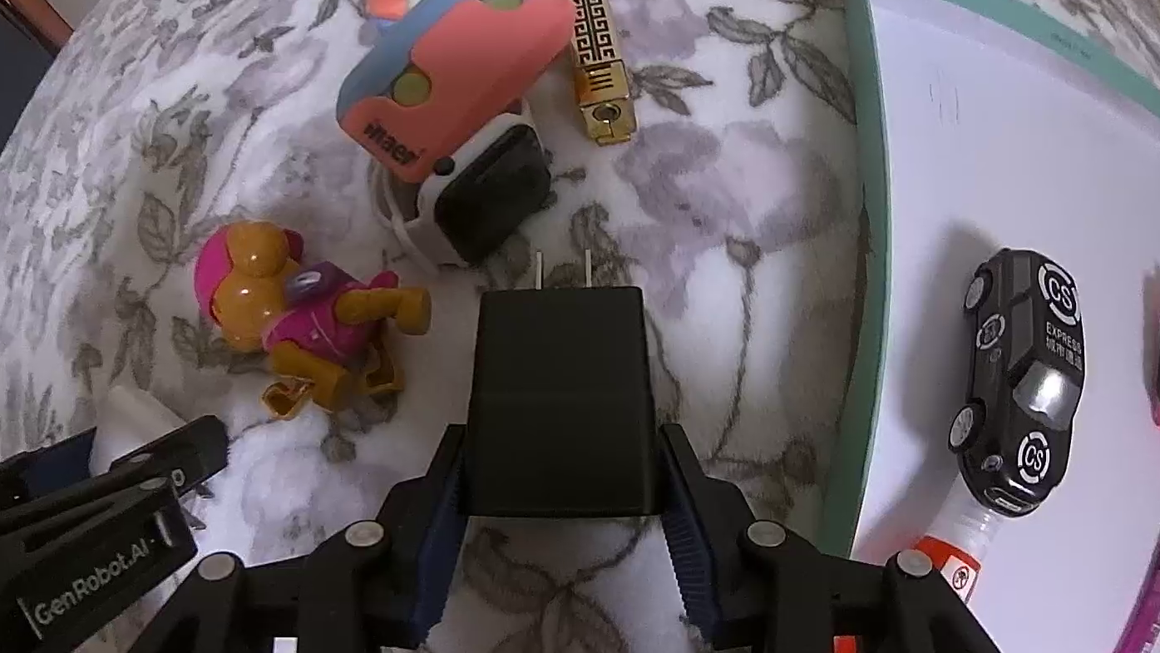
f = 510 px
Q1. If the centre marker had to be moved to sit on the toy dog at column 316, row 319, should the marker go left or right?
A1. Left.

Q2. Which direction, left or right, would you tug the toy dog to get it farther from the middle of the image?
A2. Left.

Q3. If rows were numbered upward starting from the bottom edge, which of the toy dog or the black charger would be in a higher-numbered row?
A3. The toy dog.

